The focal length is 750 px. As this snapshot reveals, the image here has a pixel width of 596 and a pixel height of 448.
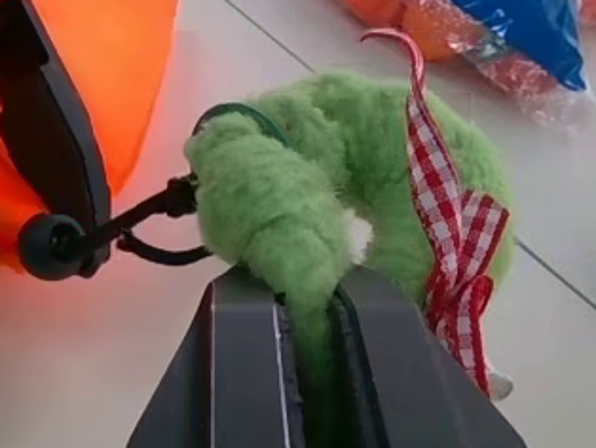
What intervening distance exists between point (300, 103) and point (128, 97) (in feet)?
0.542

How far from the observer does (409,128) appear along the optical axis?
12.2 cm

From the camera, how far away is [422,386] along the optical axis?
0.069 metres

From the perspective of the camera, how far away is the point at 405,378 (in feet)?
0.228

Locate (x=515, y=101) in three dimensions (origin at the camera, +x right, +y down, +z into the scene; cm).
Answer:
(11.4, -6.4, 41.2)

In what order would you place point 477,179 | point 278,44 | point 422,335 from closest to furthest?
point 422,335 → point 477,179 → point 278,44

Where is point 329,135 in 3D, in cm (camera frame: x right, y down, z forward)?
(0.5, -1.4, 12.0)

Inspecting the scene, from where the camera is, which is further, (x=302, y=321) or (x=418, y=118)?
(x=418, y=118)

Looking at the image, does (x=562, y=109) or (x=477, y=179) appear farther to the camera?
(x=562, y=109)

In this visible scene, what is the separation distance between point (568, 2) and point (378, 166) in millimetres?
313

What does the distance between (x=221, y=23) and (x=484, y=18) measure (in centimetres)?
13.1

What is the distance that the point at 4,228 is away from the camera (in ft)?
0.613

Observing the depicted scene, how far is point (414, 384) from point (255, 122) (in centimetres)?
5.6

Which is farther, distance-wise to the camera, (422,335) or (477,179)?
(477,179)

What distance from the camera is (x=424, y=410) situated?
67mm

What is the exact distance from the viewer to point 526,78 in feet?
1.287

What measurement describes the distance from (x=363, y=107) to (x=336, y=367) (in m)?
0.059

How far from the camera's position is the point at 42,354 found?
20.2 centimetres

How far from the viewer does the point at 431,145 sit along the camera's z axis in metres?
0.119

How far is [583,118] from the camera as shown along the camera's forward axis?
419 millimetres

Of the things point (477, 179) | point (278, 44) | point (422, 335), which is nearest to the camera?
point (422, 335)

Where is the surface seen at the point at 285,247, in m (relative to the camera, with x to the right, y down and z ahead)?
(-0.002, 0.003, 0.087)

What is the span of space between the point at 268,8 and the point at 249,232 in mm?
338
